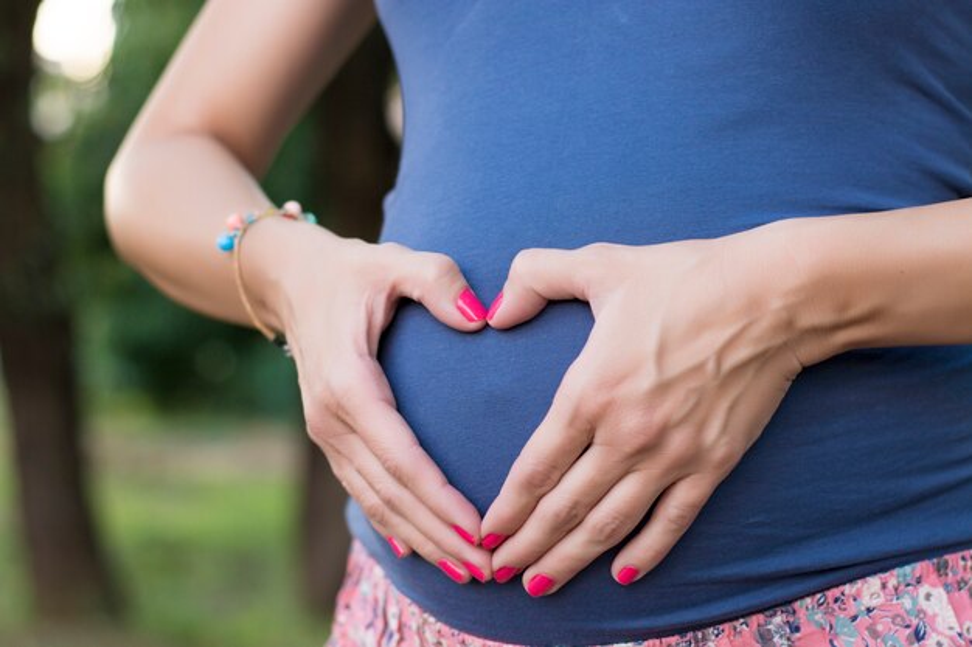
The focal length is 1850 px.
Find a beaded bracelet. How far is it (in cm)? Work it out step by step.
Pixel: (235, 245)
Opposite edges: (258, 329), (260, 211)
Size in pixels = sqrt((260 - 258)^2 + (329 - 211)^2) = 118 px
Physical size: about 6.0 cm
Depth = focal length * physical size / size in pixels = 1850 * 6.0 / 118 = 94.1 cm
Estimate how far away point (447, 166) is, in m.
0.899
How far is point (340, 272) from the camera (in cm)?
86.5
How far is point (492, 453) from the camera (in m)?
0.839
